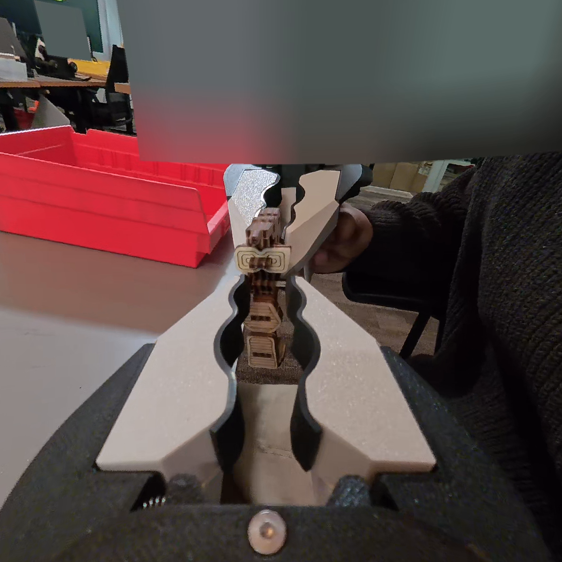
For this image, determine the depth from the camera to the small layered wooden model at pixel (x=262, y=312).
14.3 centimetres.
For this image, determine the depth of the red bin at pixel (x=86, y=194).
37.0 centimetres.
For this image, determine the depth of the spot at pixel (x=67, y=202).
37.8 centimetres.
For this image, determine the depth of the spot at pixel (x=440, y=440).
6.6 centimetres.
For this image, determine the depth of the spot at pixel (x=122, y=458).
6.0 centimetres.
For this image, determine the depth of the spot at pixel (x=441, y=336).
33.6 centimetres.
